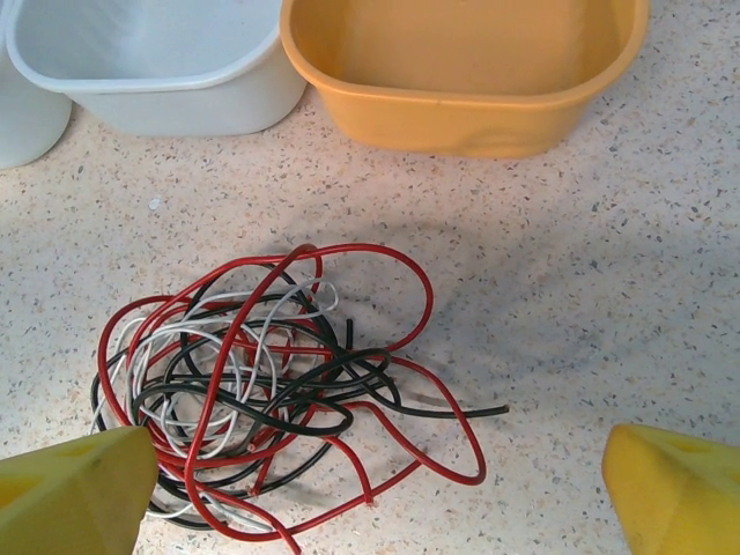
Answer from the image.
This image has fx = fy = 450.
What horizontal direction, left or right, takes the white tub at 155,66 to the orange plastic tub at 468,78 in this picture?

right

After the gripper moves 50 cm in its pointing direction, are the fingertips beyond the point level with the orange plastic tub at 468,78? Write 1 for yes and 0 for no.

1

